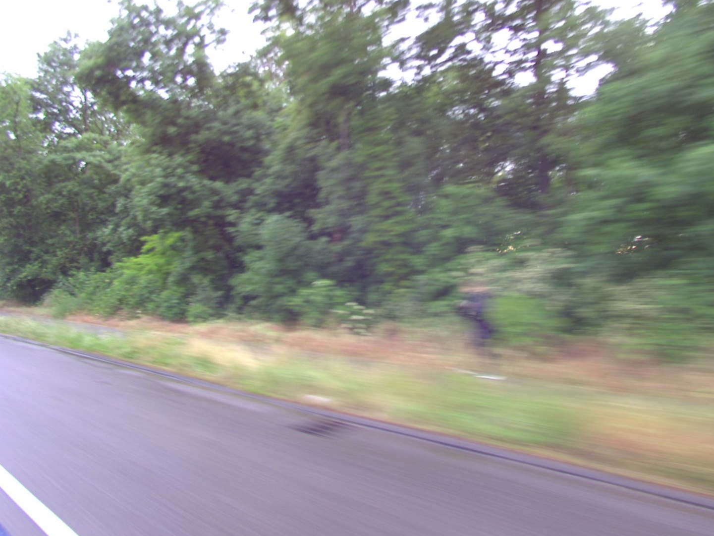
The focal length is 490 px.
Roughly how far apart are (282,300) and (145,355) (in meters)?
6.37

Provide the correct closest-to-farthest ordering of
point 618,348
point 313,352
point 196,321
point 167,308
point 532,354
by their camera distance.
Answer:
point 618,348 < point 532,354 < point 313,352 < point 196,321 < point 167,308

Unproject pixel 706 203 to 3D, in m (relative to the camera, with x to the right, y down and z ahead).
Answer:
(6.55, -1.18, 9.06)

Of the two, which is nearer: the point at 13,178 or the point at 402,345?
the point at 402,345

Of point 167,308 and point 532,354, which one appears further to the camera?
point 167,308

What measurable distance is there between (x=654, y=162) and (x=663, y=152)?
0.27 m

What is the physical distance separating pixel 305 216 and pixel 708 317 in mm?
16788

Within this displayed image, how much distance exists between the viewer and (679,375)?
7.67 m

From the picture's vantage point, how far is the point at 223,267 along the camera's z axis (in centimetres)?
2217

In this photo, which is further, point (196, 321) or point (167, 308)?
point (167, 308)

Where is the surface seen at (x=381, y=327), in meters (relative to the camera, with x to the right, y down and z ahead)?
(0.74, 1.72, 14.56)

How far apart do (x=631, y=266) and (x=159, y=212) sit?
16568mm

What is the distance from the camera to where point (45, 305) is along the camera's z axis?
31.5m

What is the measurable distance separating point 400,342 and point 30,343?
1033 centimetres

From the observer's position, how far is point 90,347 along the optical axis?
1222 centimetres

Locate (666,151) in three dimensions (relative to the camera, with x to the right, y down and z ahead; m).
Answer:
(6.56, -2.39, 10.29)

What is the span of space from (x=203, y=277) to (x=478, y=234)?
1197 cm

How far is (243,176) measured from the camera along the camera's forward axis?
79.4ft

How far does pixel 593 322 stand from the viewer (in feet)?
37.8

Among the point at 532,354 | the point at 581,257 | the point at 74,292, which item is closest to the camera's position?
the point at 532,354

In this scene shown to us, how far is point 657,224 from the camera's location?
933cm

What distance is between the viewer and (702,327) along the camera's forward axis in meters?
8.23

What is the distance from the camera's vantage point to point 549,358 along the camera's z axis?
31.9ft
